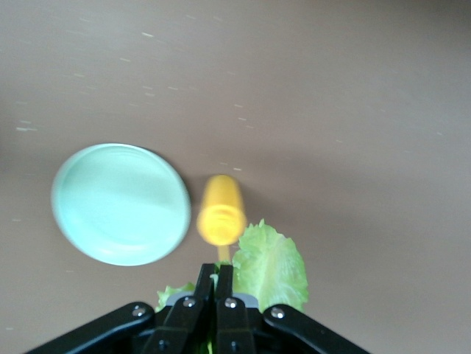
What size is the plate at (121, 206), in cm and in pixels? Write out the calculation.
True span ≈ 20.3 cm
Edge pixels: (52, 205), (190, 205)
Span in pixels = 190 - 52 = 138 px
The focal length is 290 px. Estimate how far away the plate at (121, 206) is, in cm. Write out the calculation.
Distance from the camera = focal length × true span / span in pixels = 290 × 20.3 / 138 = 42.7 cm
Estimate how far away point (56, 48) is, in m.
0.384
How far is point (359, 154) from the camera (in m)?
0.446
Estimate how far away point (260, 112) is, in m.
0.421
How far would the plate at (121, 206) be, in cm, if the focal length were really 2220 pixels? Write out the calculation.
Distance from the camera = focal length × true span / span in pixels = 2220 × 20.3 / 138 = 326.6 cm
